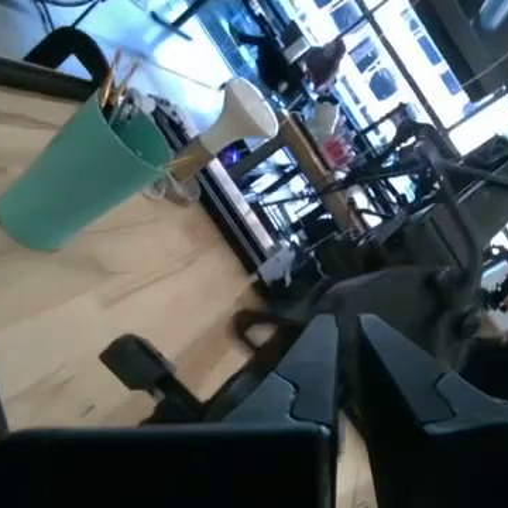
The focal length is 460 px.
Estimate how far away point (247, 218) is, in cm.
87.7
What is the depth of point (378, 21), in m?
4.210
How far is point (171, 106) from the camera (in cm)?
75.7
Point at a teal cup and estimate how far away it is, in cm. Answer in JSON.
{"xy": [98, 164], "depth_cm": 32.8}
